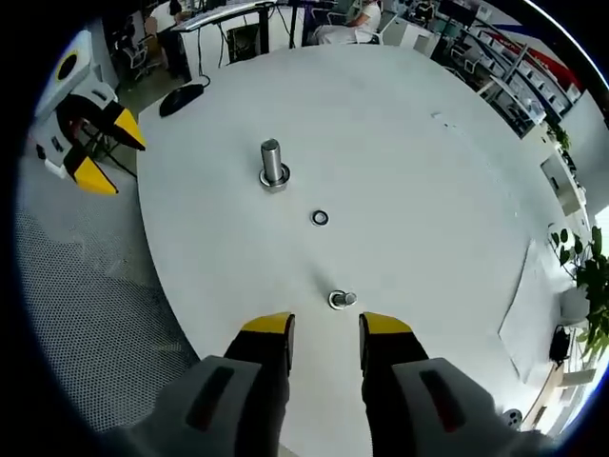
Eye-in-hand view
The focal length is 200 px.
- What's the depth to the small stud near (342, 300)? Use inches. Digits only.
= 7.2
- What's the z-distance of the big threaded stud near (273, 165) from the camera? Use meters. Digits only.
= 0.197
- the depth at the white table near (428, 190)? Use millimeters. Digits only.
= 266
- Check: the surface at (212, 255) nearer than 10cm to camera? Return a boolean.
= false
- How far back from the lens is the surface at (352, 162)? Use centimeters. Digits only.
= 26.7
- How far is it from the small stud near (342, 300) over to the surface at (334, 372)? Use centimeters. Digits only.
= 8.2
